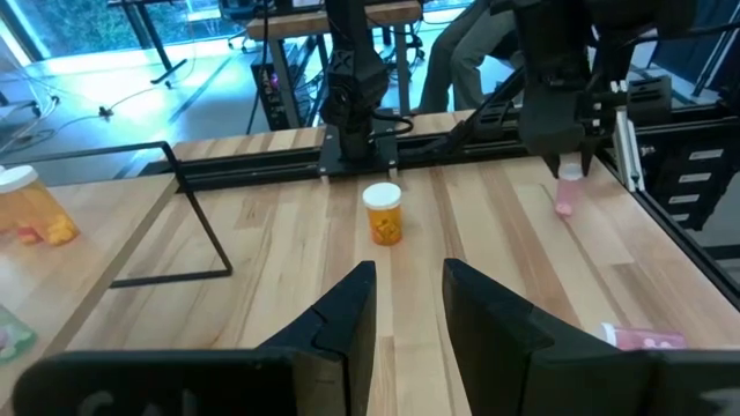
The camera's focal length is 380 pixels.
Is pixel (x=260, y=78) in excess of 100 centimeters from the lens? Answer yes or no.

Yes.

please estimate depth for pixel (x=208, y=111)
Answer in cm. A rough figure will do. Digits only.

298

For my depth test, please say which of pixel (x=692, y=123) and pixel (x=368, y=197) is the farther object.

pixel (x=692, y=123)

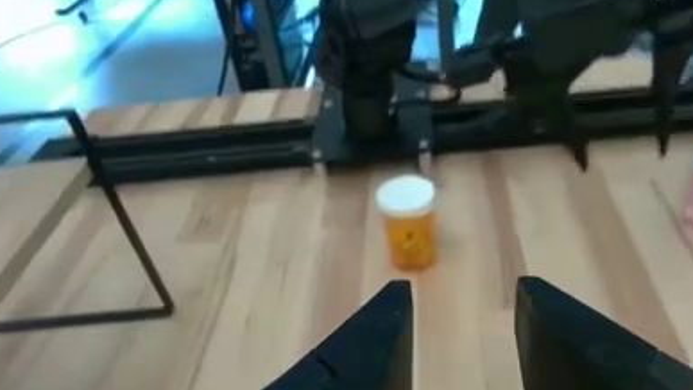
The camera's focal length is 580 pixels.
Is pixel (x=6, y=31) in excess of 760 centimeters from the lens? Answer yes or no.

No.

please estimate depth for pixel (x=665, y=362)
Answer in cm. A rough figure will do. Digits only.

7

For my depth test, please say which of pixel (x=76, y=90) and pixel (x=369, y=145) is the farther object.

pixel (x=76, y=90)

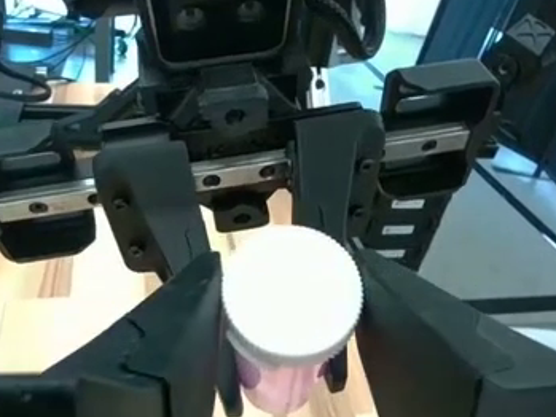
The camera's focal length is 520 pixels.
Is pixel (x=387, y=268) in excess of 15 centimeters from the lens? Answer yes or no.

No.

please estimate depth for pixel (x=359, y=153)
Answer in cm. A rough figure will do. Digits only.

17

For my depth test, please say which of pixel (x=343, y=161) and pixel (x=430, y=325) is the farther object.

pixel (x=343, y=161)

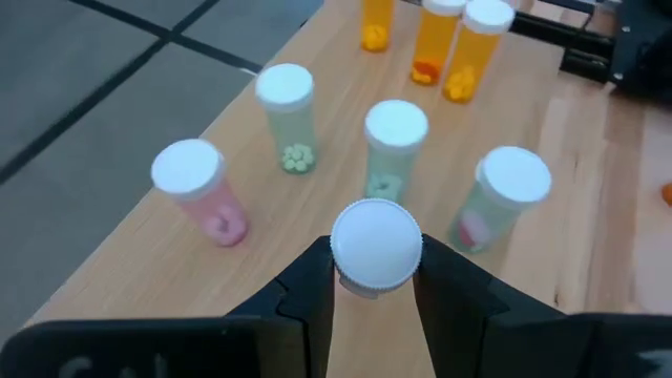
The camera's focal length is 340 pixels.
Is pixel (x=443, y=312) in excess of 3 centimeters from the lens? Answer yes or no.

Yes.

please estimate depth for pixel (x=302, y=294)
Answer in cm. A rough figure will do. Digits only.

7

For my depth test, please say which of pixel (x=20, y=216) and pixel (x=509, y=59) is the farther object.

pixel (x=20, y=216)

